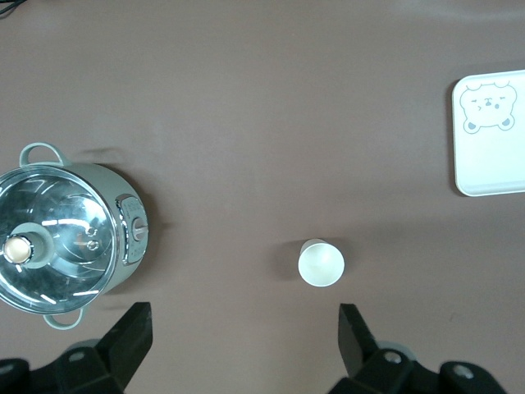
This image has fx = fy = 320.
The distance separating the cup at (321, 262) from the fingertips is 393 millimeters.
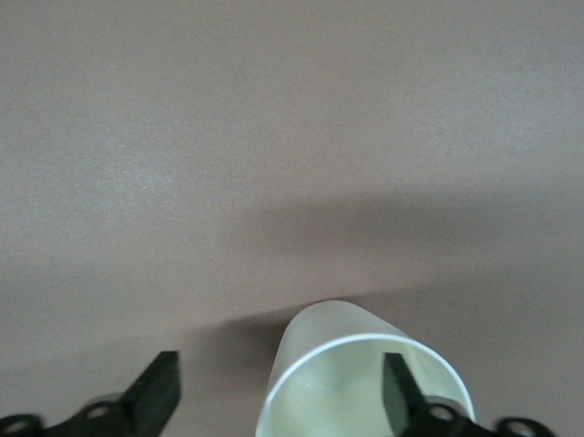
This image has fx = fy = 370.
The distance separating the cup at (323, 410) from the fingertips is 50 millimeters.
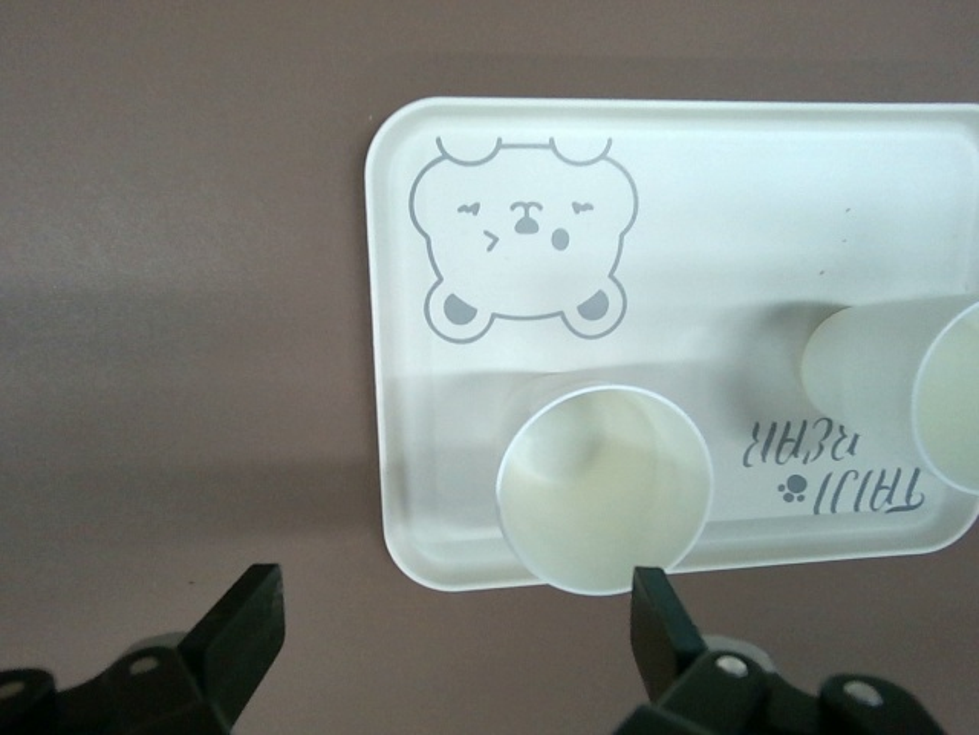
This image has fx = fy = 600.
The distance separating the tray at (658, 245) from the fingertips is 186 millimeters.
